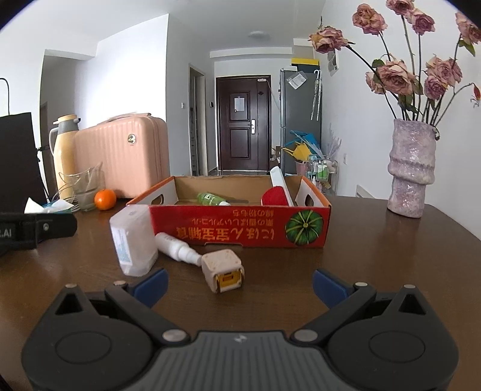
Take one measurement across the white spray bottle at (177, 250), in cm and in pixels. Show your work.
True size ≈ 2.9 cm
Edges: (173, 259), (182, 241)
Size in pixels = √((182 - 173)² + (259 - 241)²) = 20 px
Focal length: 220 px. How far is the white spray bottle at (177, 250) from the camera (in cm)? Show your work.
Distance = focal length · true size / size in pixels = 220 · 2.9 / 20 = 31.9 cm
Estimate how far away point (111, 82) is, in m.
2.44
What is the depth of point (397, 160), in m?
0.44
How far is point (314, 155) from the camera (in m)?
2.23
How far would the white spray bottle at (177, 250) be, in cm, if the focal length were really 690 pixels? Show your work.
Distance = focal length · true size / size in pixels = 690 · 2.9 / 20 = 100.0 cm
